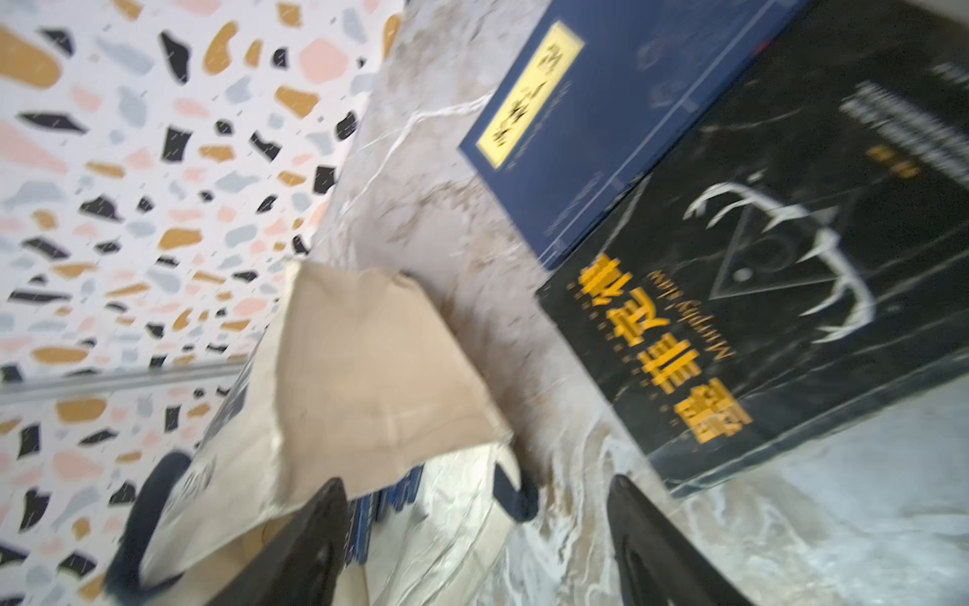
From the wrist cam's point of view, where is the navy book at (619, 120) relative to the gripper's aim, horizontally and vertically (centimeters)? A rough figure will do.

8 cm to the right, 9 cm up.

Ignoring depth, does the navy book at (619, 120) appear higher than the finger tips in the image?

Yes.

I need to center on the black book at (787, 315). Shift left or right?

Right.

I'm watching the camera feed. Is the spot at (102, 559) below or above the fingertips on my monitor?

Below.

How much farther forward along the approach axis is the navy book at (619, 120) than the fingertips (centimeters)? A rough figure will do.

17 cm.

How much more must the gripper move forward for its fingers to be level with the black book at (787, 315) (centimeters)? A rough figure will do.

8 cm.

